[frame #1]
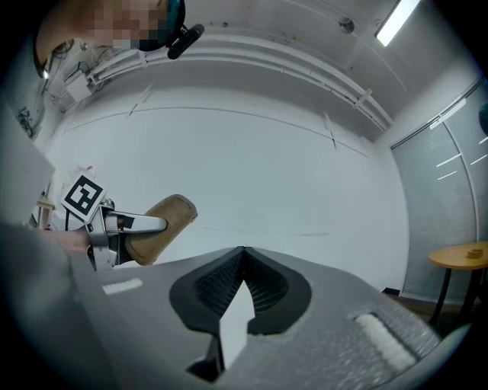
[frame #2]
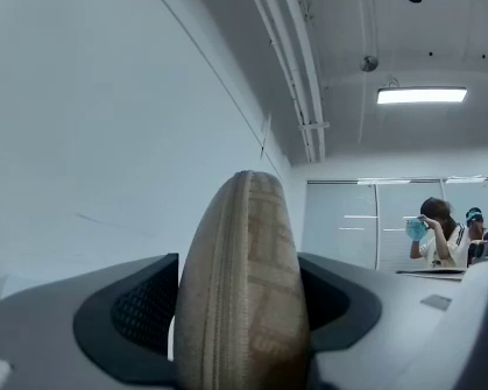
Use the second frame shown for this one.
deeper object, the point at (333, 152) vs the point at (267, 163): point at (333, 152)
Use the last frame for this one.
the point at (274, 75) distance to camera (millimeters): 2062
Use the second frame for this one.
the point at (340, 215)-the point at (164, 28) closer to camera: point at (164, 28)
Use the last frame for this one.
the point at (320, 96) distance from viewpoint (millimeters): 1701
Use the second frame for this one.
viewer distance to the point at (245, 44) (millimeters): 1385
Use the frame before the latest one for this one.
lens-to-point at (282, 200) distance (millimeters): 814
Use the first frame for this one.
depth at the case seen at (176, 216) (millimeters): 206
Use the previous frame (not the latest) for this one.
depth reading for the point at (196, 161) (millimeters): 797
